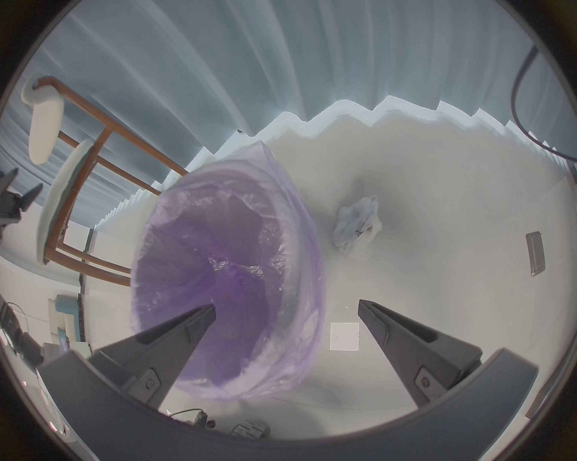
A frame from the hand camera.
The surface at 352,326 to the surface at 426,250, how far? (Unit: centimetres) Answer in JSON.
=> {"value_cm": 20.8}
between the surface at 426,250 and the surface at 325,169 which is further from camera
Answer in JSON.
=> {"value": "surface at 325,169"}
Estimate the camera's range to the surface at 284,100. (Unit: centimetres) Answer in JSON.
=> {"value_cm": 42.5}
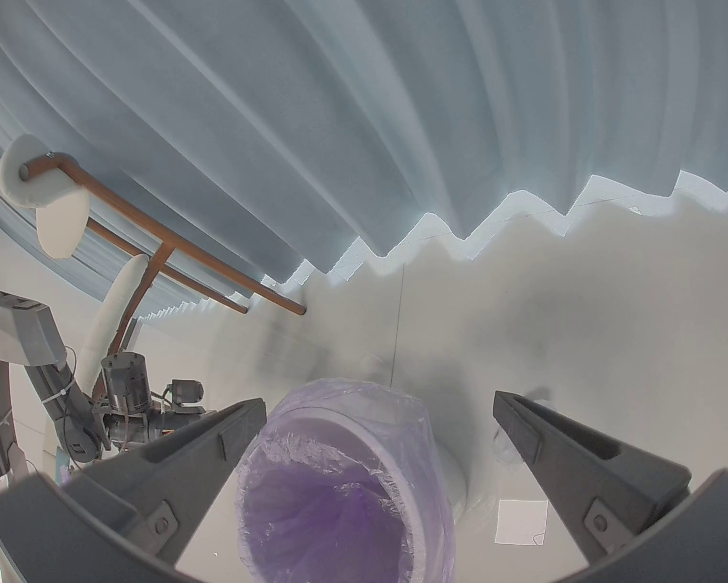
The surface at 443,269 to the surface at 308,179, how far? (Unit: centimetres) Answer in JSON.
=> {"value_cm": 32.6}
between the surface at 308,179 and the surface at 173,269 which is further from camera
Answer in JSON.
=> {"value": "surface at 173,269"}
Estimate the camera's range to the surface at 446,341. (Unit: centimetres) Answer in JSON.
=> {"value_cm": 43.8}
